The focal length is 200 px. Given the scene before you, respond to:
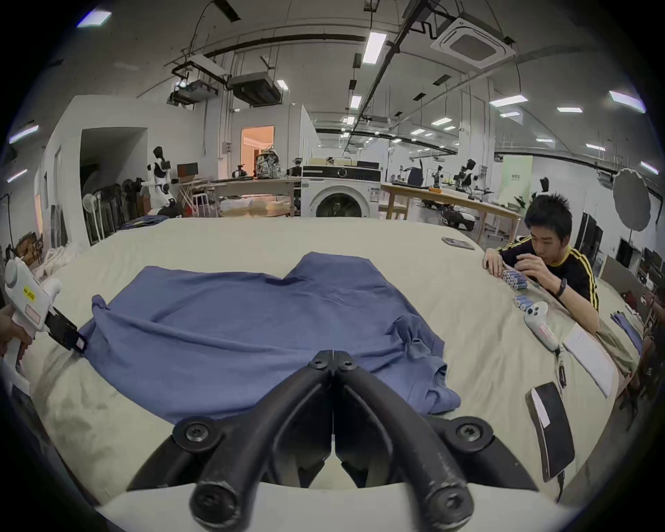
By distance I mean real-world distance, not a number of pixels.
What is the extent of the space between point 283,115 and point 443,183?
572.2 cm

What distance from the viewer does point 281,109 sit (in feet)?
15.832

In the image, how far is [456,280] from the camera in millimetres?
460

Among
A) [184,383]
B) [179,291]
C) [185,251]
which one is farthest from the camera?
[185,251]

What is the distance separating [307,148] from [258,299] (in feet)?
25.228

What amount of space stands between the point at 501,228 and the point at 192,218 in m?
5.783

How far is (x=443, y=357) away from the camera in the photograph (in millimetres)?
248

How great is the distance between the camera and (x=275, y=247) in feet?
1.928

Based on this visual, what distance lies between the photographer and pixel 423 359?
244mm

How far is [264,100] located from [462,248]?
6638 millimetres

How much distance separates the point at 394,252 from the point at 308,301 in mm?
356

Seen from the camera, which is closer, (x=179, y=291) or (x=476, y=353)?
(x=476, y=353)

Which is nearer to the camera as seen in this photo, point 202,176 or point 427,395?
point 427,395

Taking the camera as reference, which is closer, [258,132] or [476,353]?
[476,353]

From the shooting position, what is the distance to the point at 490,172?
14.974 ft

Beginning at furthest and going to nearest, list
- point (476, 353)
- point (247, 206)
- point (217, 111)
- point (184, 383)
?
1. point (217, 111)
2. point (247, 206)
3. point (476, 353)
4. point (184, 383)

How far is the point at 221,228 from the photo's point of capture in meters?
0.778

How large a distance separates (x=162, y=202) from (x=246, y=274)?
3.974 m

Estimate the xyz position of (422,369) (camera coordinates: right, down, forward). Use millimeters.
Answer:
(126, 144, 232)

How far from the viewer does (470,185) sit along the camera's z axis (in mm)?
3253

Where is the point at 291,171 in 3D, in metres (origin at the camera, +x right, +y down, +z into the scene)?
(-0.590, -1.357, 2.597)

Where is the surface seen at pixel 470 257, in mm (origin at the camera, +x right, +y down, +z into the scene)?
(516, -34, 622)

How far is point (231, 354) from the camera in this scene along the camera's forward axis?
24.2 cm
